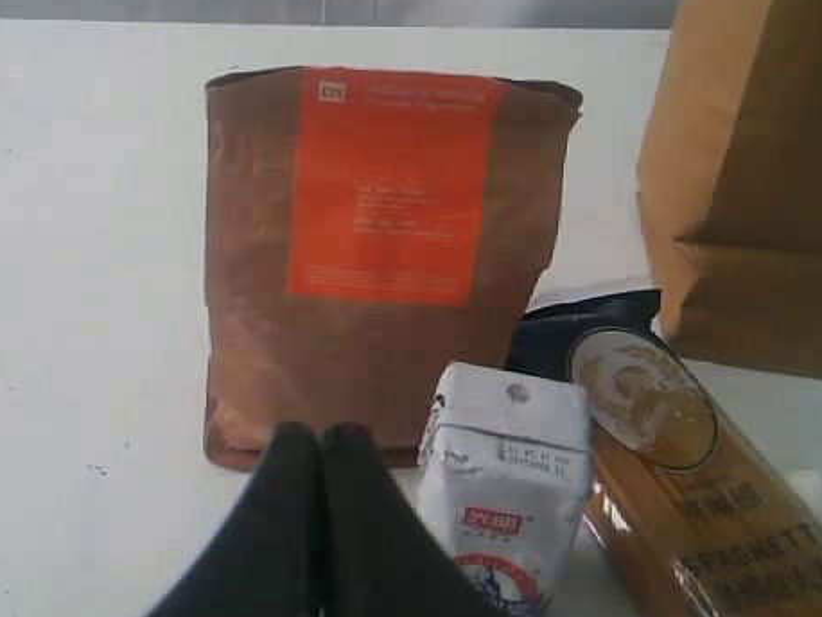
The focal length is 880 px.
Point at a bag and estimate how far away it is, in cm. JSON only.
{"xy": [384, 203], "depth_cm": 30.2}
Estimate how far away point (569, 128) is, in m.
0.294
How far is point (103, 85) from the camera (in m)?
0.638
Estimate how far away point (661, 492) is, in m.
0.338
